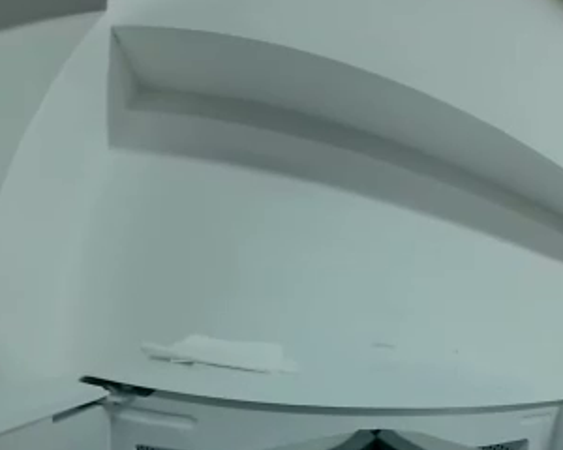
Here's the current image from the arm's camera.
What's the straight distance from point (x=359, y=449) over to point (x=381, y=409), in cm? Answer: about 7.4 centimeters
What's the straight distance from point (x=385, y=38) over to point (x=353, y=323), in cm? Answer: about 54.6 centimeters
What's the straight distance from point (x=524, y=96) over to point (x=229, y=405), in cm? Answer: about 80.2 centimeters
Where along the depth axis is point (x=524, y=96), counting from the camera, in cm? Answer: about 49.9 centimeters
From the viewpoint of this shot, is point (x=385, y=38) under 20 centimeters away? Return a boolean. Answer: false
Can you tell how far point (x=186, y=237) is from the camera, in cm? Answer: about 52.2 centimeters
